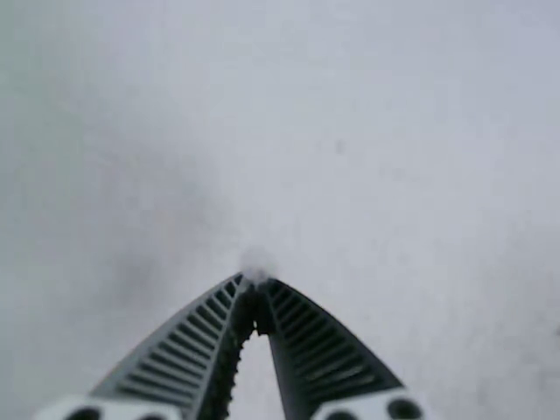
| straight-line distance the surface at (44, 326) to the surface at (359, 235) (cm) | 12.6 |
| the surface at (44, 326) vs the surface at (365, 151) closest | surface at (44, 326) |
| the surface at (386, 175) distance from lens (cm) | 17.7 |
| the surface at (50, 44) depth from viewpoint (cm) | 15.4 |
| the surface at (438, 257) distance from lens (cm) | 17.7 |
